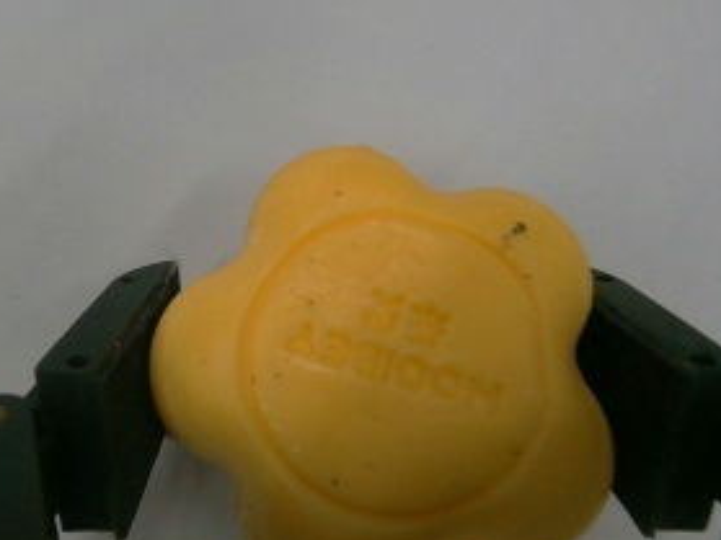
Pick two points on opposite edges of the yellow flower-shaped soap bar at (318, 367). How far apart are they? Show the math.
Actual span ≈ 5.4 cm
Edge pixels: (153, 388), (576, 336)
Apparent span = sqrt((576 - 153)^2 + (388 - 336)^2) = 426 px
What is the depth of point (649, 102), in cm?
12.0
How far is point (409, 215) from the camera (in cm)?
6.8
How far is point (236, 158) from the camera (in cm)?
11.7
